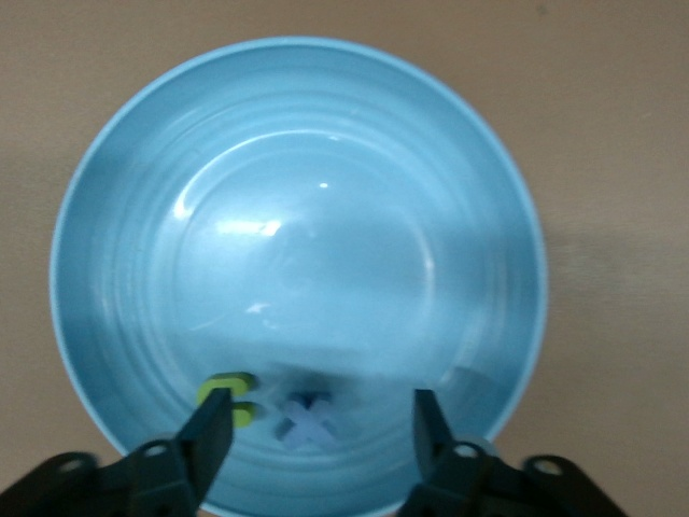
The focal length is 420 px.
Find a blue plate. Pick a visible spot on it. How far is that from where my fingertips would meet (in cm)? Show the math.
Where the fingertips would meet: at (321, 421), depth ~ 16.4 cm
Blue plate: at (297, 215), depth ~ 18.6 cm
Forward = object depth - fingertip depth = 18.6 - 16.4 = 2.2 cm
Right of the fingertips ~ -1.2 cm
Down from the fingertips ~ -8.3 cm
Distance = sqrt(forward**2 + right**2 + down**2) = sqrt(2.2**2 + (-1.2)**2 + (-8.3)**2) = 8.7 cm
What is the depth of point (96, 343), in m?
0.18
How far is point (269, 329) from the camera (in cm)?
19.0
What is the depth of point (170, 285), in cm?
18.6
